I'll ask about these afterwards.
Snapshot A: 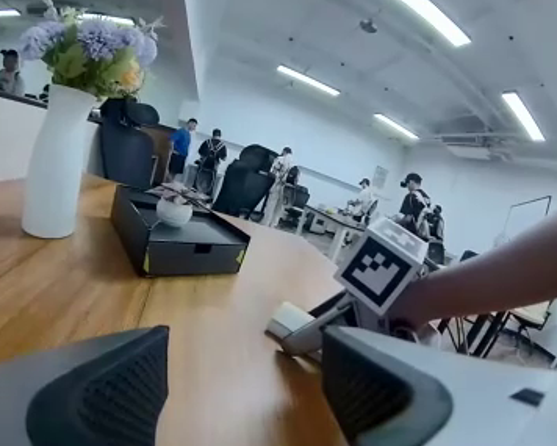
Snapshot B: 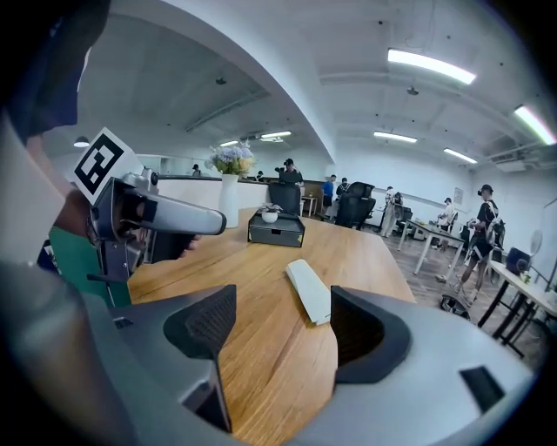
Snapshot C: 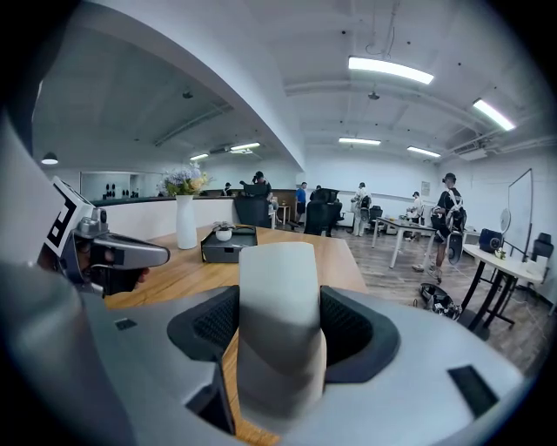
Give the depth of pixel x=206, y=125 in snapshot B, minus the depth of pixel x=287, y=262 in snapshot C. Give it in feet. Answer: 13 ft
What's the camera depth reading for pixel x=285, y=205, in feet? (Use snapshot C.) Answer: 18 ft
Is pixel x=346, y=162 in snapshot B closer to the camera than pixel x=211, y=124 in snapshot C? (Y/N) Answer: N
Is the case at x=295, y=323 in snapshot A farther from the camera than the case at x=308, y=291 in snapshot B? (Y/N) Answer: Y
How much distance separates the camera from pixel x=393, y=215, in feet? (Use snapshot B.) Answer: 10 ft
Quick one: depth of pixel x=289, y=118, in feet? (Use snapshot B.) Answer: 12 ft
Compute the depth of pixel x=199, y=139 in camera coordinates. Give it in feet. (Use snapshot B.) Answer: 17 ft
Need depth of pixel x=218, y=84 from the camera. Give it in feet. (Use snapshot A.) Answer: 15 ft
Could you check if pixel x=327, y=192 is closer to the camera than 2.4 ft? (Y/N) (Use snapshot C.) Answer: N
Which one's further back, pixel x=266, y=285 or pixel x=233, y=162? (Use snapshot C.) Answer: pixel x=233, y=162
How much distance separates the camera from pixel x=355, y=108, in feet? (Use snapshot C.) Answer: 8 ft
